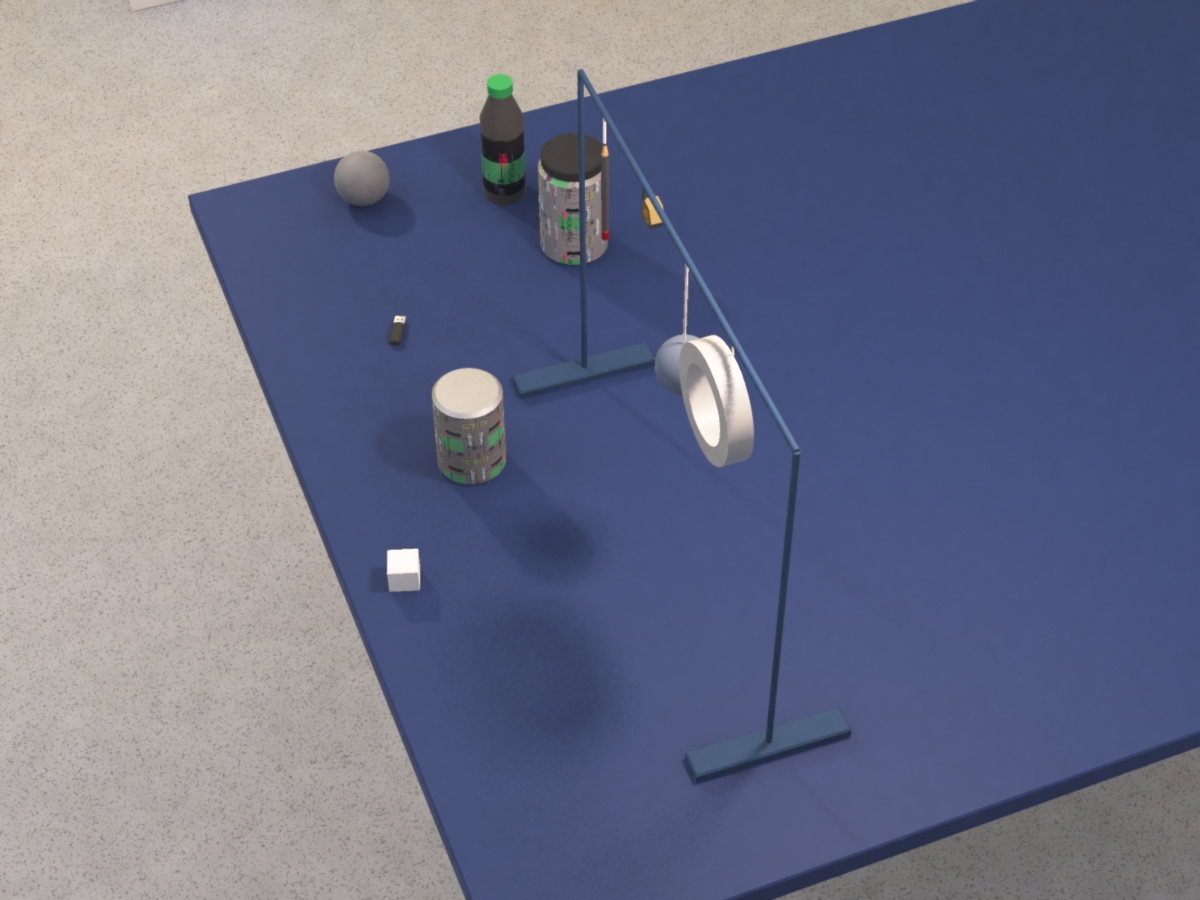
Would you say the ball at (361, 178) is behind the cube at (403, 570), depth-wise, from the camera's view?
a. Yes
b. No
=> a. Yes
From this vantage point, how far off is the USB stick at (397, 331)?
a. 13 ft
b. 3 ft
c. 8 ft
d. 5 ft
=> c. 8 ft
Which one is farther, camera-wise: the surface at (79, 704) or the bottle at (502, 143)?
a. the surface at (79, 704)
b. the bottle at (502, 143)
=> a. the surface at (79, 704)
What's the camera's distance to the surface at (92, 591)?
a. 11 ft
b. 17 ft
=> a. 11 ft
